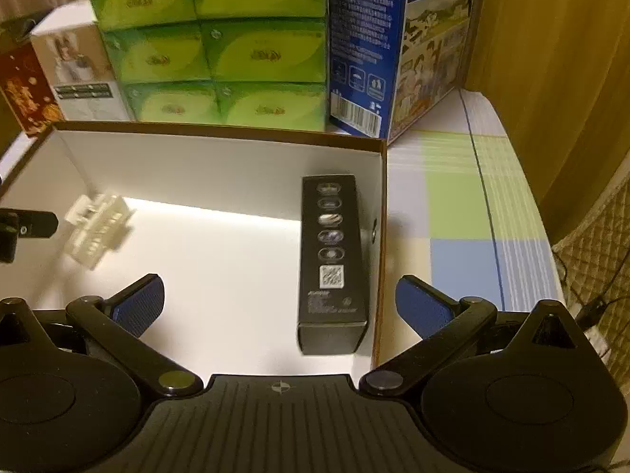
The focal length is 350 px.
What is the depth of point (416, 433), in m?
0.042
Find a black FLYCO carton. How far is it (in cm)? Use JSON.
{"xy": [332, 321], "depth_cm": 20.9}
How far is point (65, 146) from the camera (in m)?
0.346
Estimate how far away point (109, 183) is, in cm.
38.0
